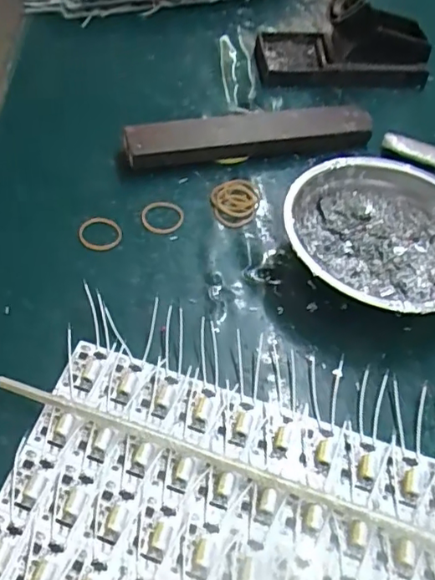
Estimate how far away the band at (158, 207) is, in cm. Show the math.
Endpoints: (140, 218), (184, 218)
Actual span ≈ 3.1 cm
Span in the image = 184 − 140 = 44 px
Focal length ≈ 560 px
Distance = focal length × actual span ÷ span in the image = 560 × 3.1 ÷ 44 = 39.5 cm
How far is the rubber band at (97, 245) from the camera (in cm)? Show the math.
Endpoints: (77, 234), (122, 234)
Actual span ≈ 3.2 cm
Span in the image = 122 − 77 = 45 px
Distance = focal length × actual span ÷ span in the image = 560 × 3.2 ÷ 45 = 39.8 cm
